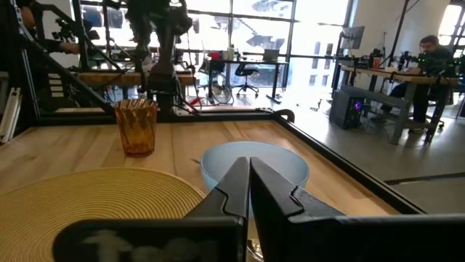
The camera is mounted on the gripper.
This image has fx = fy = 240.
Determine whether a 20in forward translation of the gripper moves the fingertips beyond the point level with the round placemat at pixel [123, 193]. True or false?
true
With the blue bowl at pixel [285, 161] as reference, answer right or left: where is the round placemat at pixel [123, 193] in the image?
left
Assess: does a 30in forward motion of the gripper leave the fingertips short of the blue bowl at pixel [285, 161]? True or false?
false
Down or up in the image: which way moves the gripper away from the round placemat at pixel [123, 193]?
up
